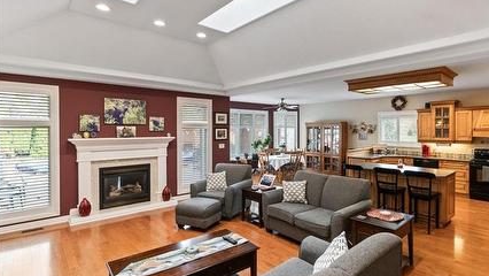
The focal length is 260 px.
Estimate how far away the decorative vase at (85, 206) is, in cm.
451.2
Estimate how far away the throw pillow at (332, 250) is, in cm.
179.3
